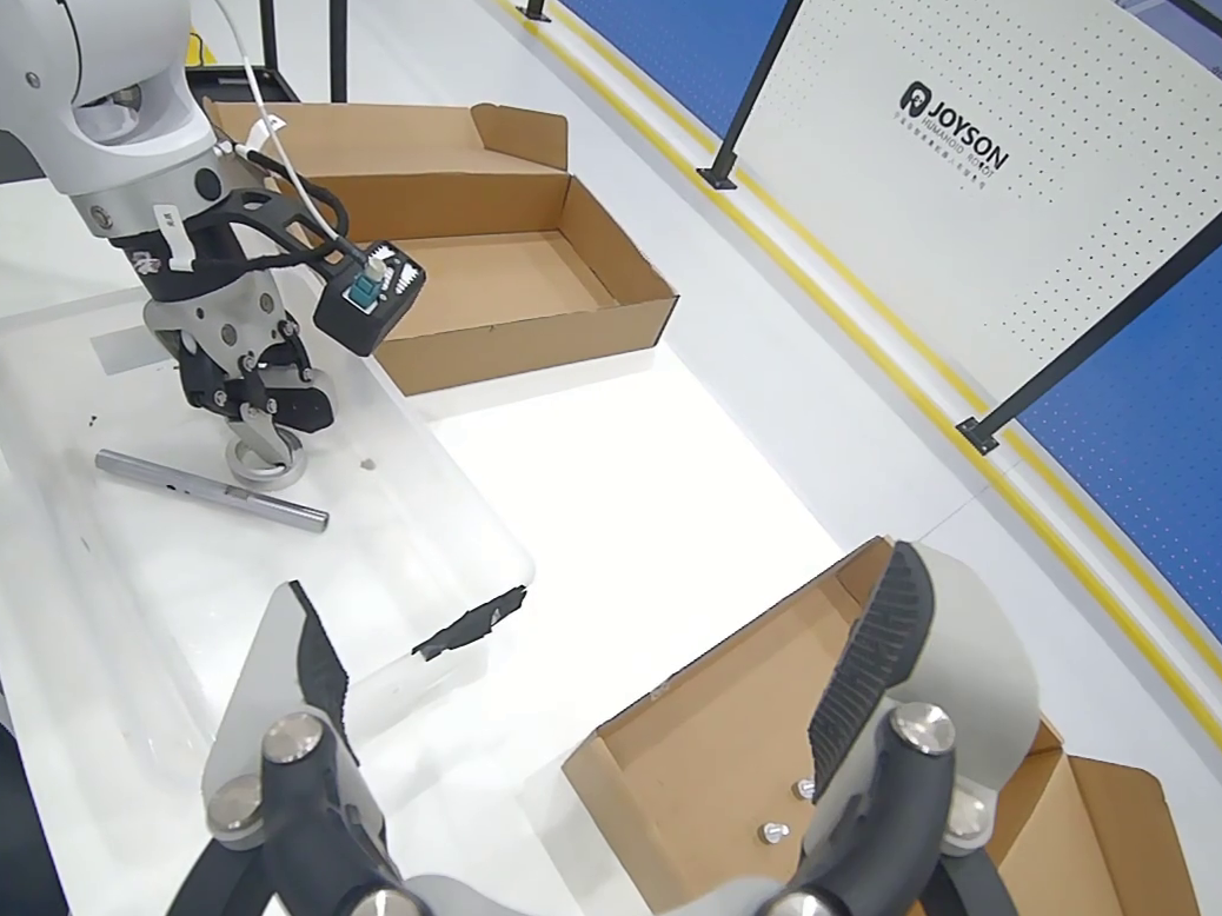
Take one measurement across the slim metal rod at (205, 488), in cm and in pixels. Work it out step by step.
Real span ~ 15.1 cm
Opposite edges: (96, 458), (326, 523)
Span in pixels = sqrt((326 - 96)**2 + (523 - 458)**2) = 239 px
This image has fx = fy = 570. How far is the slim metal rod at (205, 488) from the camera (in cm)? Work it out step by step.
Distance = focal length * real span / span in pixels = 570 * 15.1 / 239 = 36.0 cm
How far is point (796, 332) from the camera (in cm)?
181.0
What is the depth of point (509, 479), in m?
0.46
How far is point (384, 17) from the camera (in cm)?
206.0
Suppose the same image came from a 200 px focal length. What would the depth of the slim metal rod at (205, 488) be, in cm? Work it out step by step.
Distance = focal length * real span / span in pixels = 200 * 15.1 / 239 = 12.6 cm
